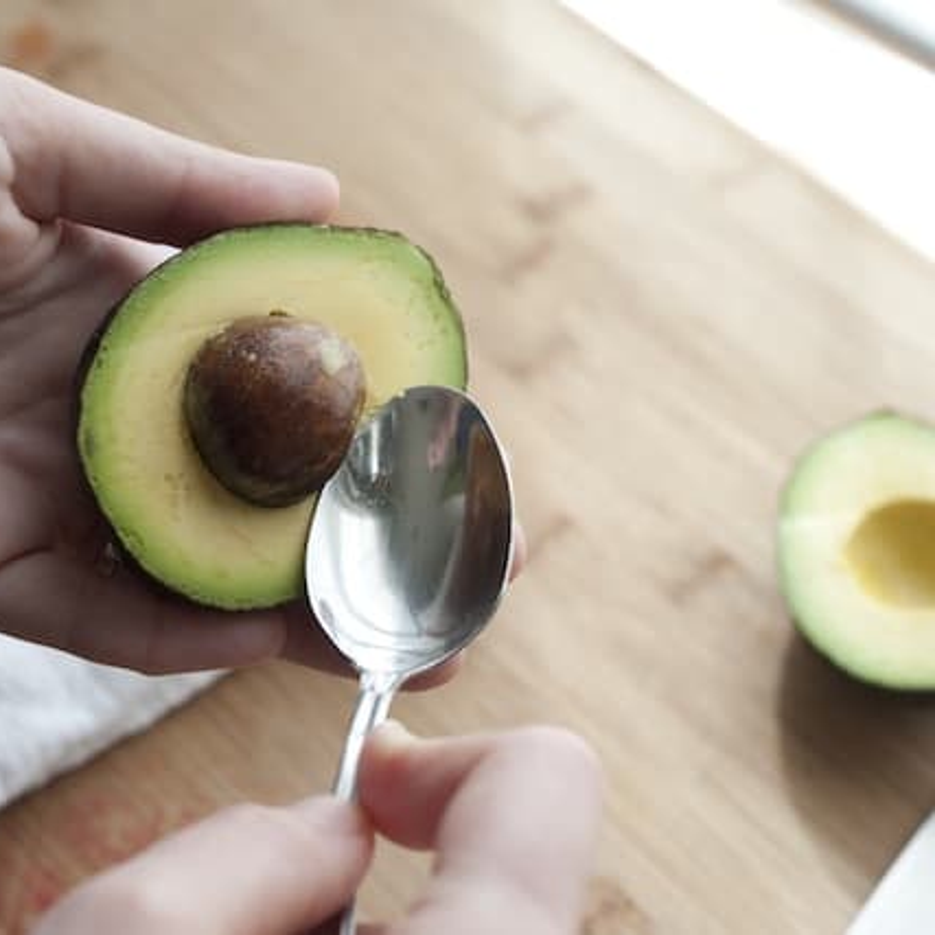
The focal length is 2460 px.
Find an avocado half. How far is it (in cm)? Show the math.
Location: (158, 368)
Opposite edges: (119, 539), (382, 233)
Size in pixels = √((382 − 119)² + (539 − 233)²) = 403 px
Real size ≈ 7.7 cm
Distance = focal length × real size ÷ size in pixels = 2460 × 7.7 ÷ 403 = 47.0 cm
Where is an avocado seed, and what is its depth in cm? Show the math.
Location: (274, 406)
Opposite edges: (252, 502), (294, 318)
Size in pixels = √((294 − 252)² + (502 − 318)²) = 189 px
Real size ≈ 3.5 cm
Distance = focal length × real size ÷ size in pixels = 2460 × 3.5 ÷ 189 = 45.6 cm
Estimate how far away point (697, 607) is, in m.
0.543
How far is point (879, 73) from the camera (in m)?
0.626
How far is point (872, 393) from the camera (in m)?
0.564
